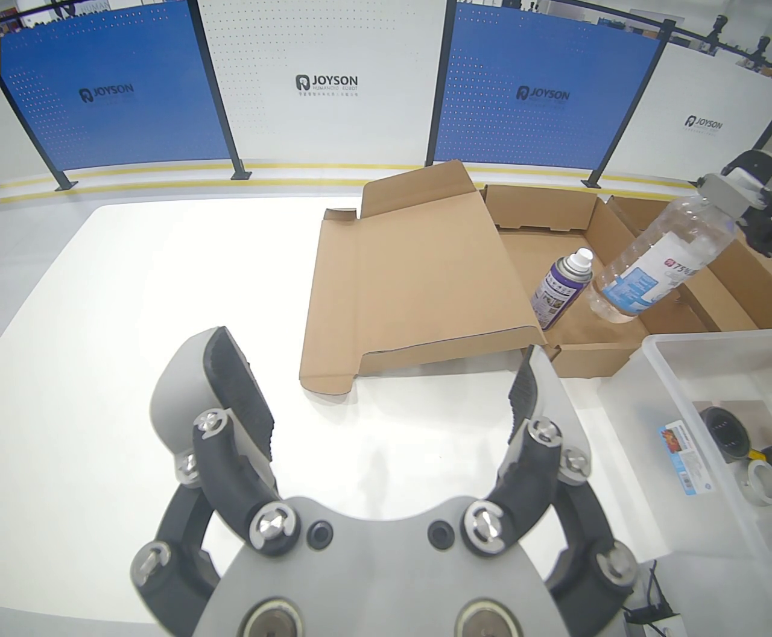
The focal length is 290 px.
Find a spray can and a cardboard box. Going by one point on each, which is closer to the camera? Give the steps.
Spray can: pixel (561, 290), depth ≈ 32.8 cm
Cardboard box: pixel (543, 205), depth ≈ 48.2 cm
Compare the depths: 32.8 < 48.2
Answer: spray can
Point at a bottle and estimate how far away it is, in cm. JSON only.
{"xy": [648, 265], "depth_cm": 26.9}
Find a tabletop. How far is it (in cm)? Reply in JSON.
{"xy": [151, 272], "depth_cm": 42.2}
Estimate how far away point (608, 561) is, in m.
0.060
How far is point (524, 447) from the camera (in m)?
0.078
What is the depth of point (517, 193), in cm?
47.0
